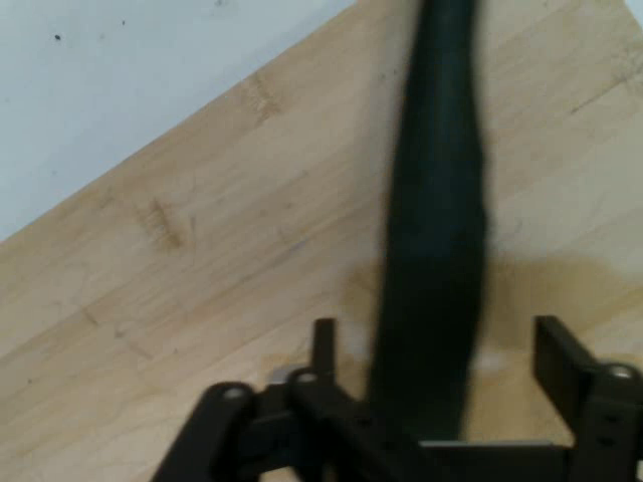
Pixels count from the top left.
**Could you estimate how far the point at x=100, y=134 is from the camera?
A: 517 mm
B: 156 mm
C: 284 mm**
C

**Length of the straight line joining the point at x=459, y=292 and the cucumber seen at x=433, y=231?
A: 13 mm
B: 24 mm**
B

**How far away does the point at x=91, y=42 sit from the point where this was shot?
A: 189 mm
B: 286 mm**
B

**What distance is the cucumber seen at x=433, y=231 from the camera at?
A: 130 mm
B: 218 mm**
B

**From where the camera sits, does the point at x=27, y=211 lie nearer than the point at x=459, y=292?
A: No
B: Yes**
A

